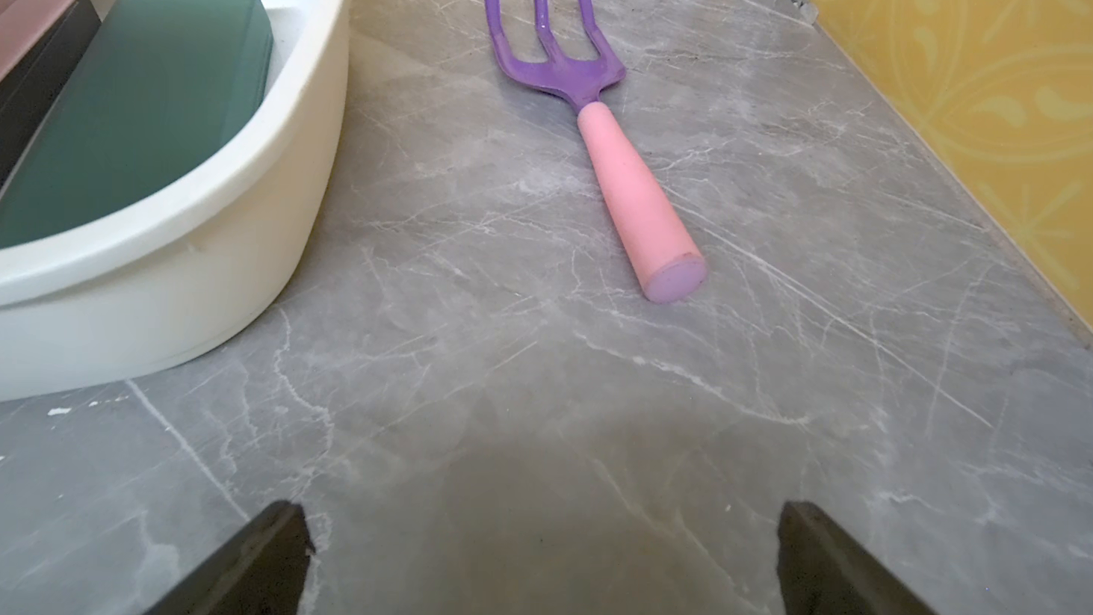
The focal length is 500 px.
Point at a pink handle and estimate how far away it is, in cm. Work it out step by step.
Pixel: (670, 267)
Endpoints: (610, 213), (661, 188)
Size in pixels = √((661 − 610)² + (213 − 188)²) = 57 px
Actual size ≈ 2.3 cm
Depth = focal length × actual size / size in pixels = 500 × 2.3 / 57 = 20.2 cm
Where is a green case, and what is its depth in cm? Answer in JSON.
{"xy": [162, 93], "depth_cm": 21.7}
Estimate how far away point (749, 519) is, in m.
0.160
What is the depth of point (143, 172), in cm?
18.7
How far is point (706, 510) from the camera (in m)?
0.161
